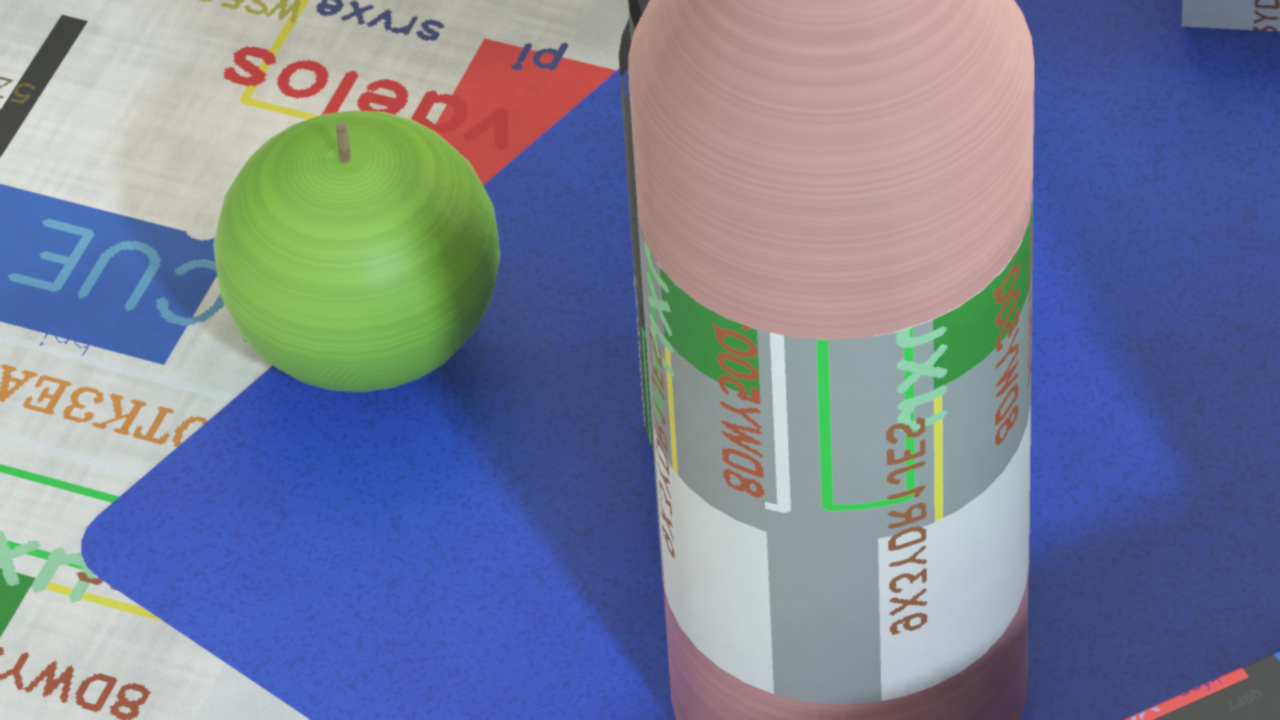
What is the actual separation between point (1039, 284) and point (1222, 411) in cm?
5.6

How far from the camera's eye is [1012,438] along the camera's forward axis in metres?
1.047

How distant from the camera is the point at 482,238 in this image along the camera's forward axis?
46.02 inches

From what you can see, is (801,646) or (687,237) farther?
(801,646)

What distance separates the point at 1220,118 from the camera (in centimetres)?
123.9

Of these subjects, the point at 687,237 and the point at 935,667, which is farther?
the point at 935,667

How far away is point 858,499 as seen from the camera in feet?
3.379

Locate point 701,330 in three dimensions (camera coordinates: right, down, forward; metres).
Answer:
(0.012, -0.006, 1.009)

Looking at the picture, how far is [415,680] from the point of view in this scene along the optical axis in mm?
1138

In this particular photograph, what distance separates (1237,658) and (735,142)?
0.222m

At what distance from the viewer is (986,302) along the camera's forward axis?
1.006 m

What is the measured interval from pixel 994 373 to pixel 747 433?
0.161ft

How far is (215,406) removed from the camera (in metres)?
1.194

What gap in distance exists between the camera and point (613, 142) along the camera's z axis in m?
1.243

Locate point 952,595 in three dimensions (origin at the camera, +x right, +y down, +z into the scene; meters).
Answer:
(0.062, 0.047, 1.061)

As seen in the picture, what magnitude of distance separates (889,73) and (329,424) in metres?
0.264

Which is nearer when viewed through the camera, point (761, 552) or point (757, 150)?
point (757, 150)

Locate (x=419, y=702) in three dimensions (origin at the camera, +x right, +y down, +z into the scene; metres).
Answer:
(-0.047, 0.073, 1.134)

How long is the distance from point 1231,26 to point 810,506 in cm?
27.1

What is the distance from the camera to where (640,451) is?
3.866ft

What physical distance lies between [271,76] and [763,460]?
277mm
